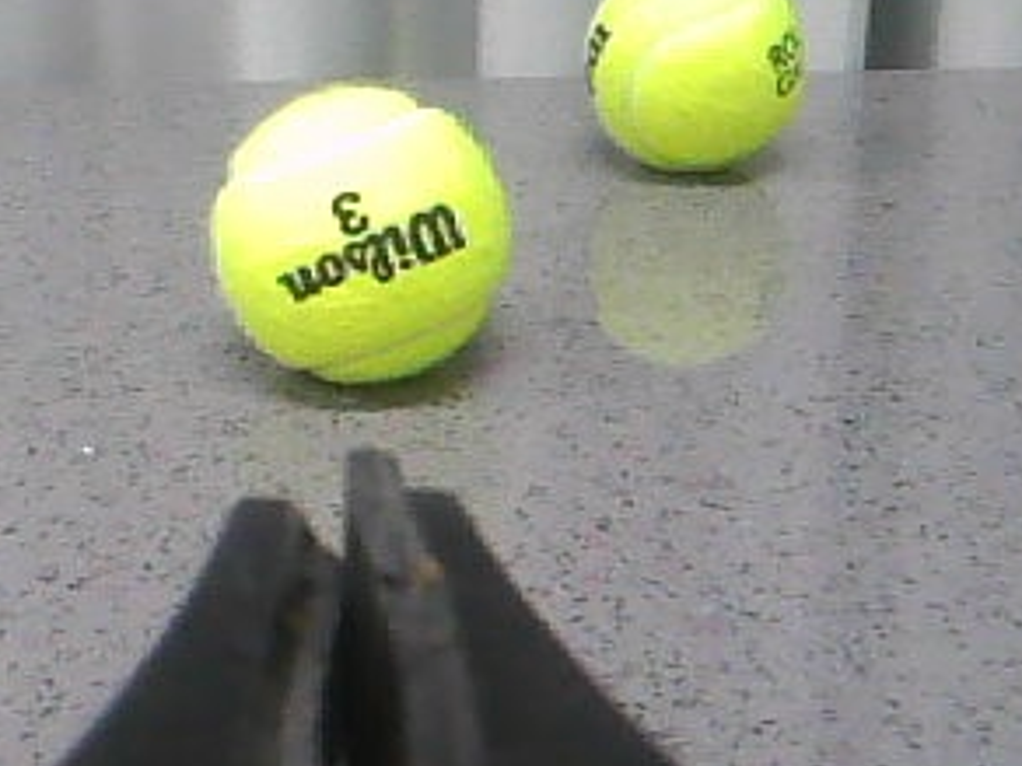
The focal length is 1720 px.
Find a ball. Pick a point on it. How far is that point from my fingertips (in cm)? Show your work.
Where the fingertips would meet: at (328, 713), depth ≈ 11.6 cm
Ball: at (358, 225), depth ≈ 35.8 cm
Ahead = object depth - fingertip depth = 35.8 - 11.6 = 24.2 cm
Right of the fingertips ≈ 0.5 cm
Down from the fingertips ≈ -3.3 cm
Distance = √(ahead² + right² + down²) = √(24.2² + 0.5² + (-3.3)²) = 24.4 cm
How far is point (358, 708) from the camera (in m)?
0.11
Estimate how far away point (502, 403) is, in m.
0.38
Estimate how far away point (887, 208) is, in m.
0.50
